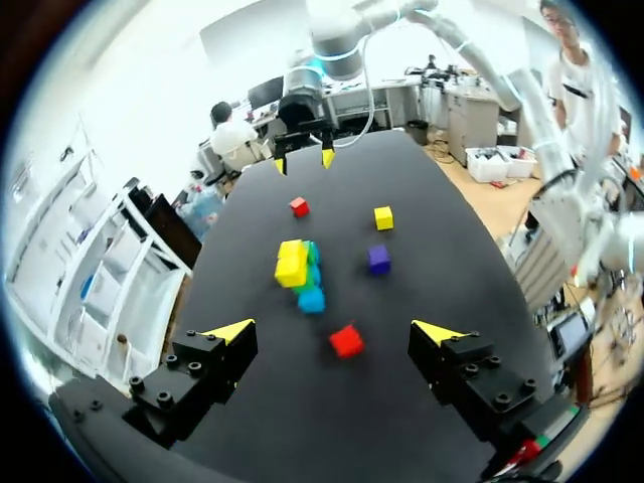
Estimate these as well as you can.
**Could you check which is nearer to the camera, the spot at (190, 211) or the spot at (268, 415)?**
the spot at (268, 415)

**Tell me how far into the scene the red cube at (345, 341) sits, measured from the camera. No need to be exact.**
about 25cm

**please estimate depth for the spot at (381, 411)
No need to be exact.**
about 20cm

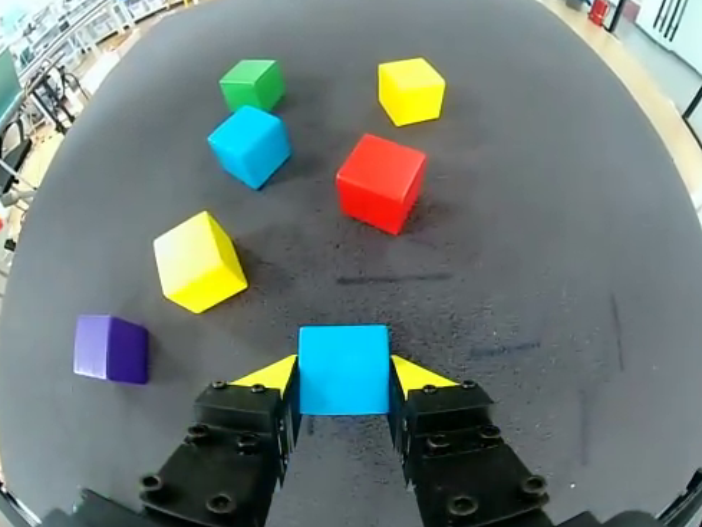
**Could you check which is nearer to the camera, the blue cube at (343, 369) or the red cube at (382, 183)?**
the blue cube

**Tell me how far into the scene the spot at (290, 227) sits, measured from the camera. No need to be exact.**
about 15cm

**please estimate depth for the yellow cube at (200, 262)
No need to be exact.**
about 11cm

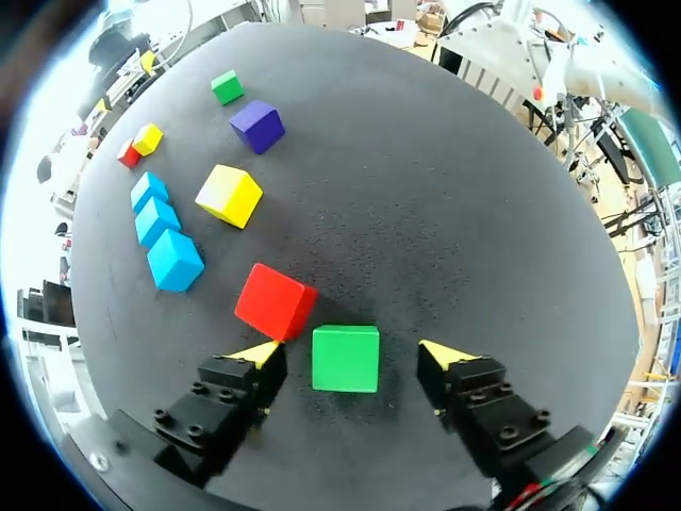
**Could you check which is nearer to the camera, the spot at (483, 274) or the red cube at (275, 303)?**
the red cube at (275, 303)

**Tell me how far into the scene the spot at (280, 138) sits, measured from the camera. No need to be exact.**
about 16cm

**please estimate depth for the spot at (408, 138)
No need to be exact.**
about 15cm

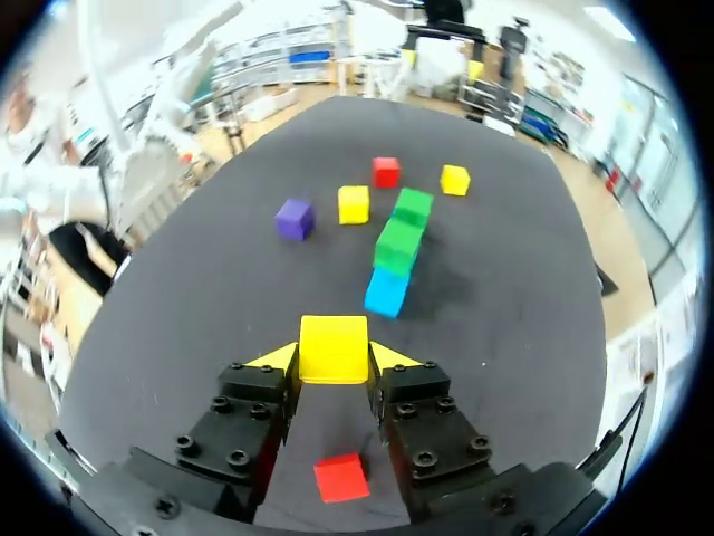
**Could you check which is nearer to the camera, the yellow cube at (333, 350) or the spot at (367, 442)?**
the yellow cube at (333, 350)

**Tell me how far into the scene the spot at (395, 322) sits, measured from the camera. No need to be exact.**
about 20cm

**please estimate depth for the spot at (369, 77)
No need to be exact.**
about 214cm

